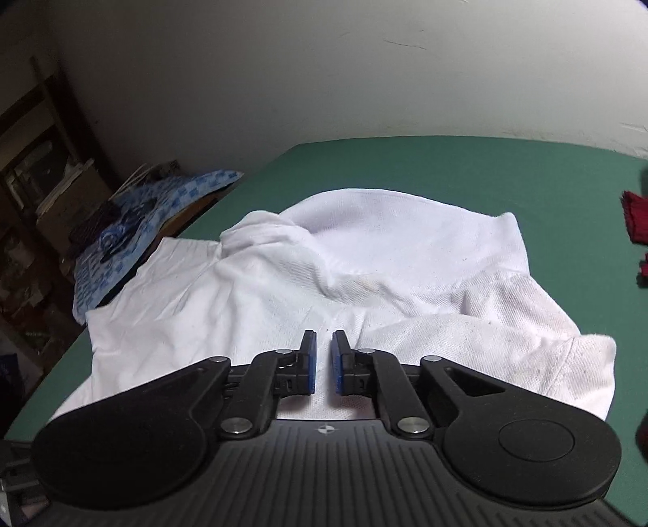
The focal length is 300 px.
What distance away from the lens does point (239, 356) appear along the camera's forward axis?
0.180 m

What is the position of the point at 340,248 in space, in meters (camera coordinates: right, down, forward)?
(0.010, -0.012, 0.238)

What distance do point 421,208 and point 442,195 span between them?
0.141 feet

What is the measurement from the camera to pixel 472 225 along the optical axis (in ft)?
0.699

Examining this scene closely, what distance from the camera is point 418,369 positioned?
92 millimetres

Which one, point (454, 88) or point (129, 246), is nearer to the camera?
point (454, 88)

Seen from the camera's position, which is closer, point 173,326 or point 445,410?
point 445,410

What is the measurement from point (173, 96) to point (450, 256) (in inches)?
32.89

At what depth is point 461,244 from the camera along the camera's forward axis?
0.202 meters

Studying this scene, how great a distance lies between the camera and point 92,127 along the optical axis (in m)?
1.357

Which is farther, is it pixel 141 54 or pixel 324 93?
pixel 141 54

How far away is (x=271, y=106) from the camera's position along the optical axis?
0.518 m

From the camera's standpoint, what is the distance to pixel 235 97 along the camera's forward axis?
55.3cm

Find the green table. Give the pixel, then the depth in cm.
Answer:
(405, 166), 33.1 cm

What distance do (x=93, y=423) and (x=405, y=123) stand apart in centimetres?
45.3

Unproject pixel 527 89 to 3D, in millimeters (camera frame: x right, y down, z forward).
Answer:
(235, -203, 251)

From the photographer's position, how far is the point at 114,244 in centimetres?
58.1

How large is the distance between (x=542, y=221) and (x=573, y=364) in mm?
142
